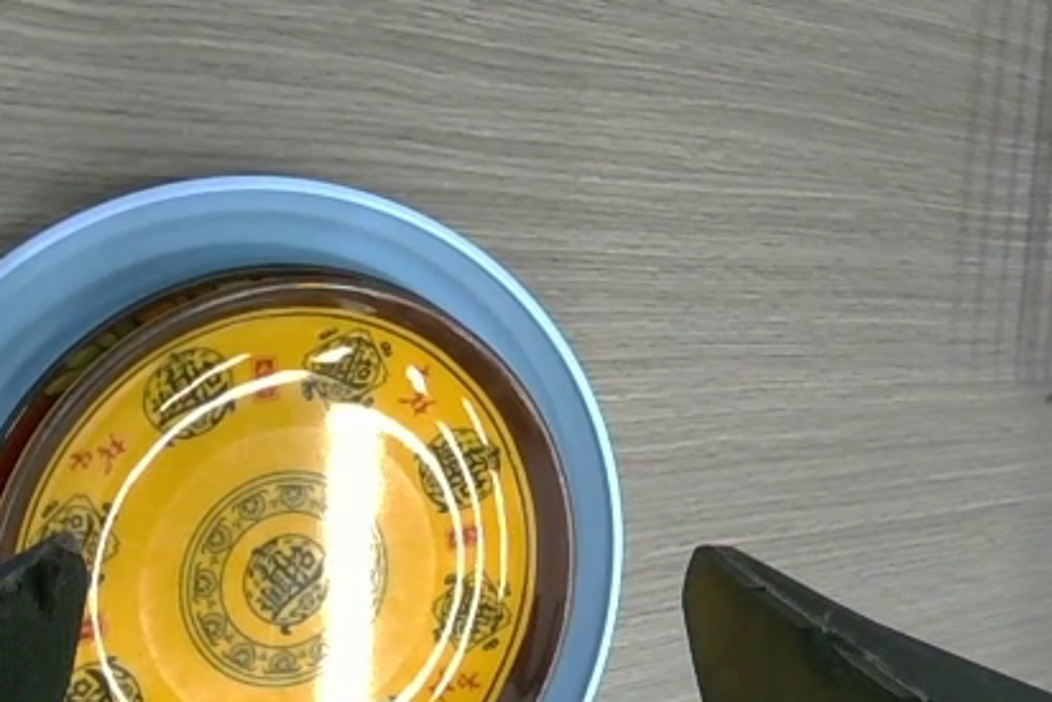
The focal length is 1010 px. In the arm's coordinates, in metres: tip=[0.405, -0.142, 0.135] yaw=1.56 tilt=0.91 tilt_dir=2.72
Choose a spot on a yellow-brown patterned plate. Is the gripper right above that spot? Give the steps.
Yellow-brown patterned plate: at (302, 481)
Spot straight below the gripper: (205, 488)
Gap right in the picture ≈ 0.025 m
Gap up in the picture ≈ 0.000 m
Picture right, in the arm's axes = (cos(yaw), sin(yaw)) = (cos(1.56), sin(1.56)) = (0.011, 1.000)
Picture up, in the arm's axes = (-sin(yaw), cos(yaw)) = (-1.000, 0.011)
Move = gap right × picture right + gap up × picture up = 0.025 × (0.011, 1.000) + 0.000 × (-1.000, 0.011) = (0.000, 0.025) m
Goal = tip + move = (0.405, -0.142) + (0.000, 0.025) = (0.405, -0.117) m
Length of the move = √(0.000² + 0.025²) = 0.025 m
Lined up (within 0.02 m)? 0.025 ≥ 0.02, so no
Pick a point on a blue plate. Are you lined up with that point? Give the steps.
Blue plate: at (82, 271)
Spot straight below the gripper: (205, 488)
Gap right in the picture ≈ -0.028 m
Gap up in the picture ≈ 0.049 m
Picture right, in the arm's axes = (cos(yaw), sin(yaw)) = (cos(1.56), sin(1.56)) = (0.011, 1.000)
Picture up, in the arm's axes = (-sin(yaw), cos(yaw)) = (-1.000, 0.011)
Move = gap right × picture right + gap up × picture up = -0.028 × (0.011, 1.000) + 0.049 × (-1.000, 0.011) = (-0.049, -0.027) m
Goal = tip + move = (0.405, -0.142) + (-0.049, -0.027) = (0.356, -0.169) m
Length of the move = √((-0.049)² + (-0.027)²) = 0.056 m
Lined up (within 0.02 m)? 0.056 ≥ 0.02, so no
